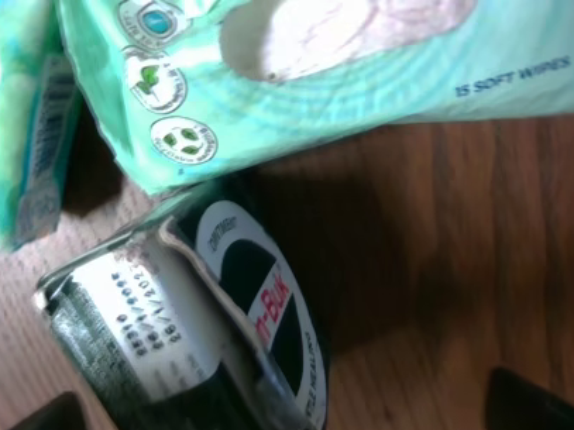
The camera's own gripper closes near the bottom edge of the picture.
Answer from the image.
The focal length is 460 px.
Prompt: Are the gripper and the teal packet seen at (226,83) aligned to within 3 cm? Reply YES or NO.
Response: NO

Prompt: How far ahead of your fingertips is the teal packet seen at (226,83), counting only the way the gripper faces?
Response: 17 mm

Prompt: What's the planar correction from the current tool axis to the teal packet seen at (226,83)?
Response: 8 mm to the left, then 64 mm up

